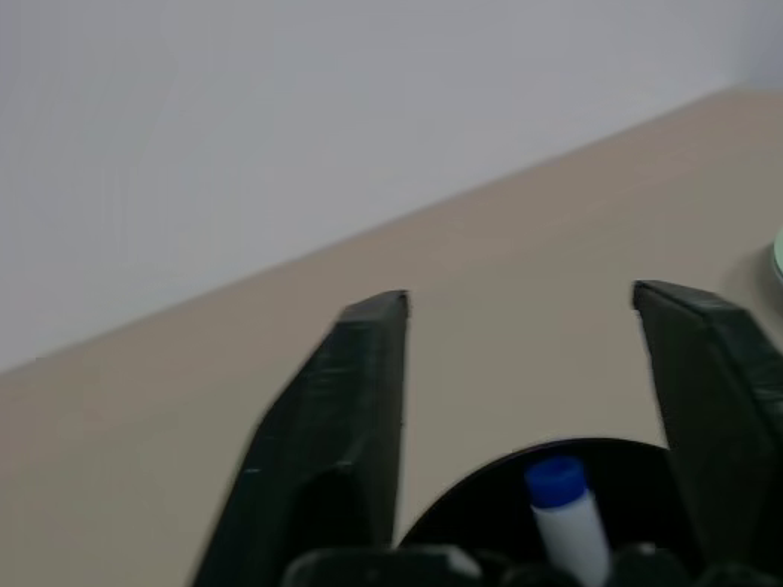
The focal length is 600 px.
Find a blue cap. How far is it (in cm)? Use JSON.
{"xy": [555, 480], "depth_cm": 18.3}
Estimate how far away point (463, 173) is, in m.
0.735
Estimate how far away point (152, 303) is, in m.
0.607
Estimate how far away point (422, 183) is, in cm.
71.1
